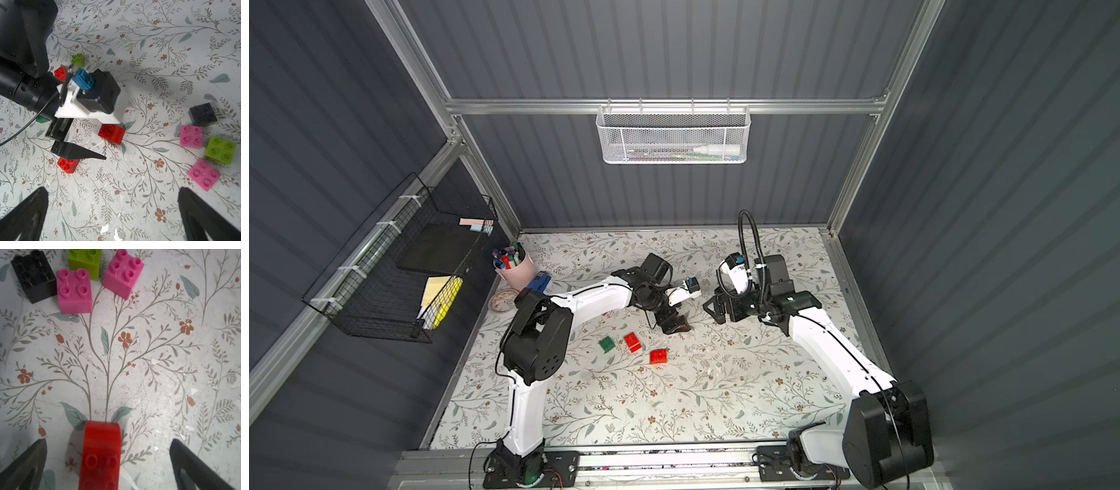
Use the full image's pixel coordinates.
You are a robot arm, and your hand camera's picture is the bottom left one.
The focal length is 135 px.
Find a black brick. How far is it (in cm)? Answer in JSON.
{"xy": [34, 276], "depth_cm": 12.5}
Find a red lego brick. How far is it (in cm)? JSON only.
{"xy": [101, 456], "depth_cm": 10.7}
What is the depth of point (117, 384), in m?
0.14
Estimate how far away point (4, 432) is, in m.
0.12
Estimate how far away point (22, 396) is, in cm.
12.6
